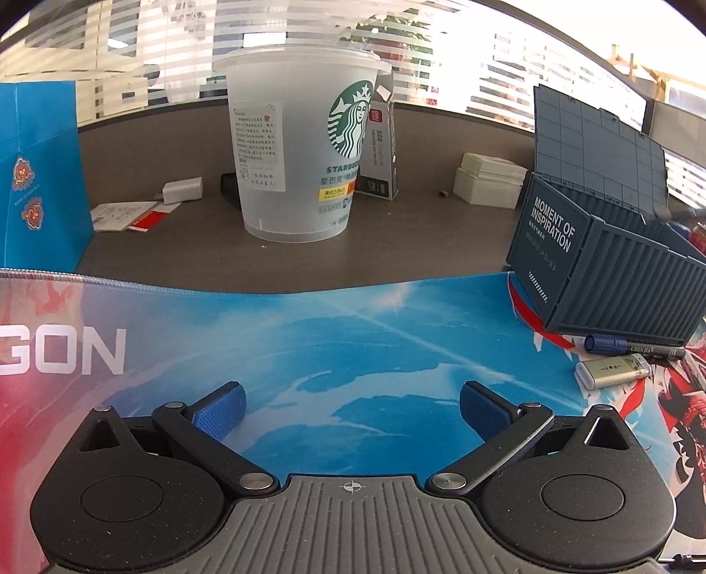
[INFO] nearest to cam (the spot at pixel <565, 173>|the spot at pixel <465, 179>): spot at pixel <565, 173>
[INFO] measured depth of the spot at pixel <192, 254> (mm): 274
[INFO] camera proximity the spot at pixel <104, 387> vs the spot at pixel <321, 288>: spot at pixel <104, 387>
[INFO] measured depth of the spot at pixel <539, 85> (mm): 234
[INFO] the spot at pixel <368, 122> depth (mm): 330
[INFO] est. distance the spot at pixel <465, 179> to the spot at pixel <539, 85> (mm): 226
[INFO] real distance the spot at pixel <565, 173> to the spot at pixel <368, 122> (mm): 217
